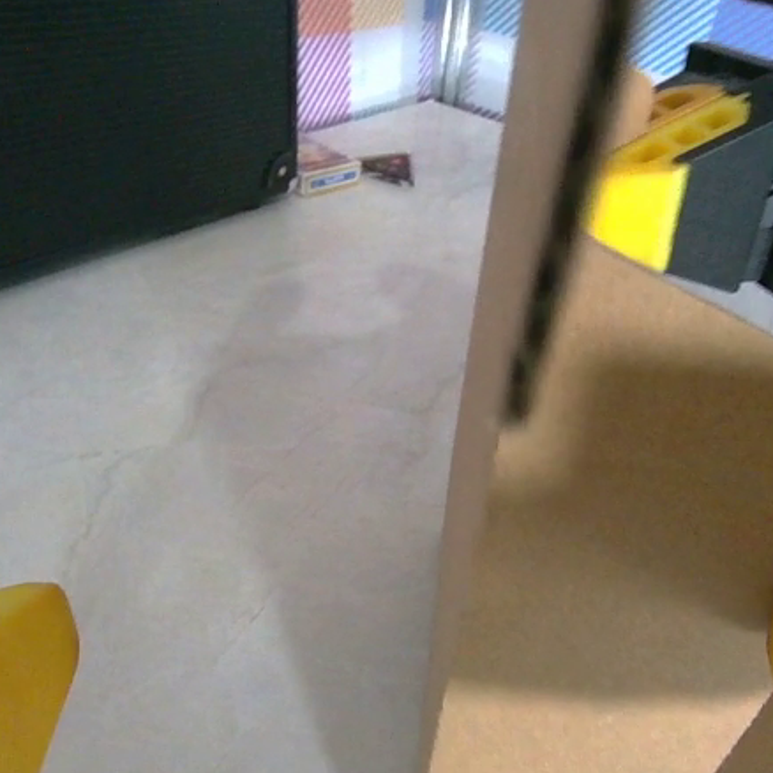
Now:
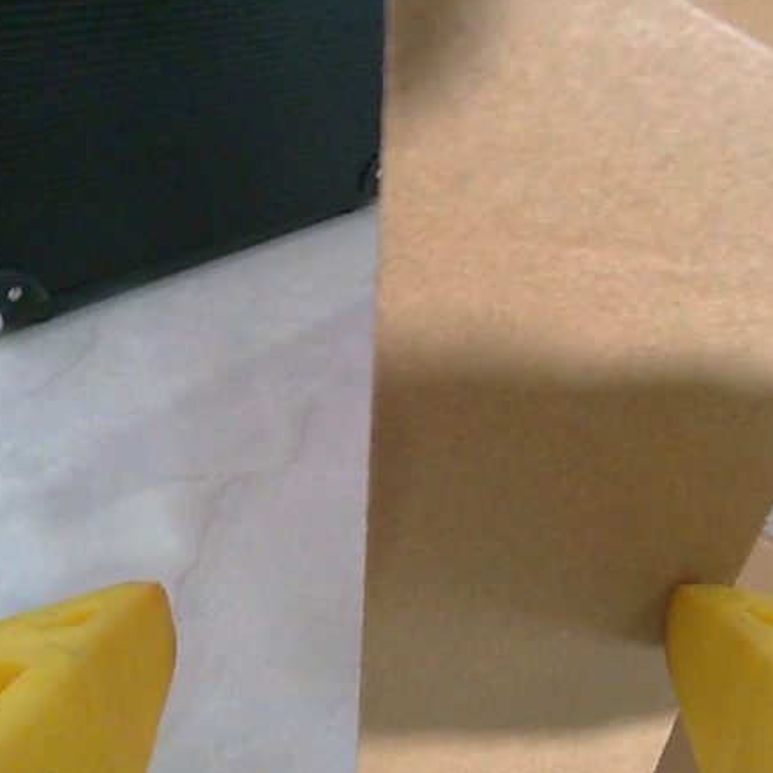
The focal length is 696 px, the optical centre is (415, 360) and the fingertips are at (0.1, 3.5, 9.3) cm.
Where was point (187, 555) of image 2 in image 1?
[80, 524]
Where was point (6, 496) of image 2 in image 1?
out of view
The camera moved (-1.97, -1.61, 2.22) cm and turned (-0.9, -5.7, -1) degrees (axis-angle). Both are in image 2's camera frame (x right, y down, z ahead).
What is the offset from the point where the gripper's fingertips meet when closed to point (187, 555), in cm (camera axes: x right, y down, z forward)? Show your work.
Same point in image 1: (80, 524)
Lens distortion: small
Corrected for the turn = (80, 524) rotated by (0.9, 5.7, 1) degrees = (160, 501)
Disparity in y = 501 - 555 = -54 px
Pixels from centre = 501 - 360 = 141 px
Depth = (focal length * move down - pixels from centre * move ahead) / disparity = (696 * (-1.61) - 141 * 2.22) / (-54) = (-1120.56 - 313.02) / (-54) = -1433.58 / (-54) = 26.5 cm
Right of the camera = (x - centre x) * depth / focal length = (187 - 415) * 26.5 / 696 = -8.7 cm
Down from the camera = (y - centre y) * depth / focal length = (555 - 360) * 26.5 / 696 = 7.4 cm
From the fingertips = (right, down, depth) - fingertips = (-8.7, 7.4, 26.5) - (0.1, 3.5, 9.3) = (-8.8, 3.9, 17.2) cm
Between the fingers? no
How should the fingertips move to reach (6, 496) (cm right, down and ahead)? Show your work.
Same point in image 1: out of view, so can't triangulate
Depth by eye ~ 28.6 cm
Right of the camera ~ -17.0 cm
Down from the camera ~ 5.7 cm
From the fingertips = (right, down, depth) - fingertips = (-17.0, 5.7, 28.6) - (0.1, 3.5, 9.3) = (-17.1, 2.2, 19.3) cm
Between the fingers? no
